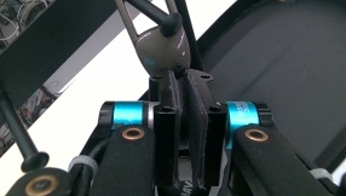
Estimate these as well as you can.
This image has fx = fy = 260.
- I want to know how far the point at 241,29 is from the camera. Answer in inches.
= 11.1
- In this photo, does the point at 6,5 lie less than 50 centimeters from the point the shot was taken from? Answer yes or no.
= No
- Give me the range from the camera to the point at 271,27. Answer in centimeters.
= 27.6
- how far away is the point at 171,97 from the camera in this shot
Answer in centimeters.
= 8.9
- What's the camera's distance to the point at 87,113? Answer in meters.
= 0.324
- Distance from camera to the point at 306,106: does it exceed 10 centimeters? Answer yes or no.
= Yes
